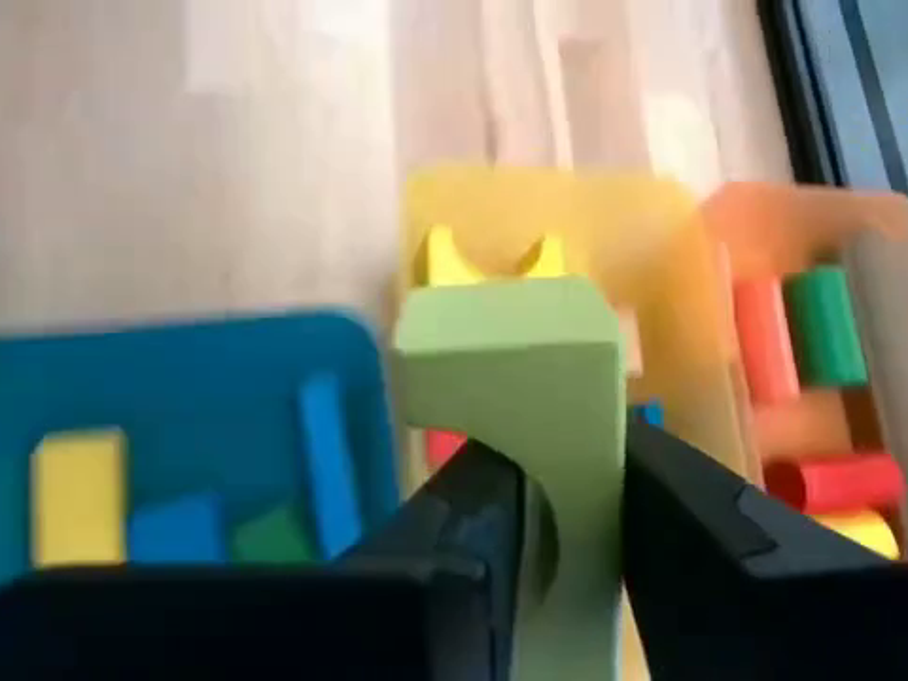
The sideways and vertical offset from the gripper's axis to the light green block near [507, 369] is 0.9cm left and 2.5cm up.
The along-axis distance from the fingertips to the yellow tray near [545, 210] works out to 17.6cm.
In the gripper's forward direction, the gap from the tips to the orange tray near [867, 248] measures 22.3cm.
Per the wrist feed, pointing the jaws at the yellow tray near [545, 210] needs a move up.
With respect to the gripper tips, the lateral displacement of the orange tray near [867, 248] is 18.3cm right.
